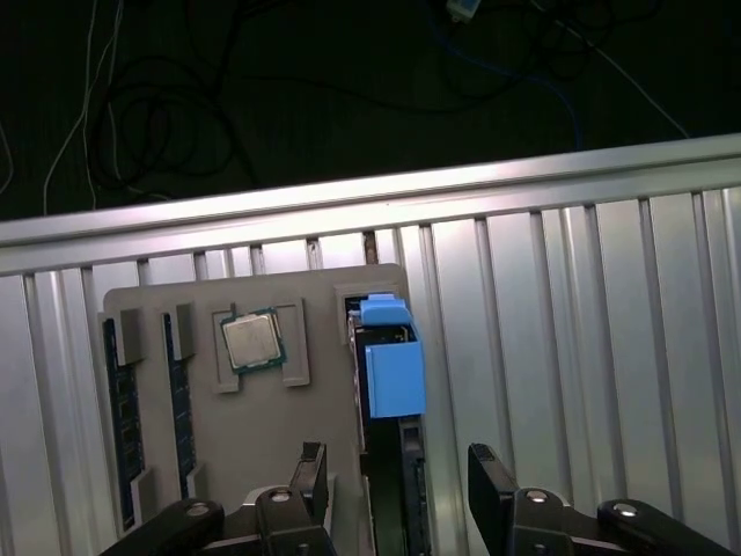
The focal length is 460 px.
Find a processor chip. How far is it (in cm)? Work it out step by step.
Location: (252, 333)
Edges: (247, 314), (259, 367)
Span in pixels = sqrt((259 - 247)**2 + (367 - 314)**2) = 54 px
Physical span ~ 3.6 cm
Distance = focal length * physical span / span in pixels = 460 * 3.6 / 54 = 30.7 cm
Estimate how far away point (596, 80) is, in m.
1.128
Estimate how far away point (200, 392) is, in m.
0.313
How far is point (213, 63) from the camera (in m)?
1.106
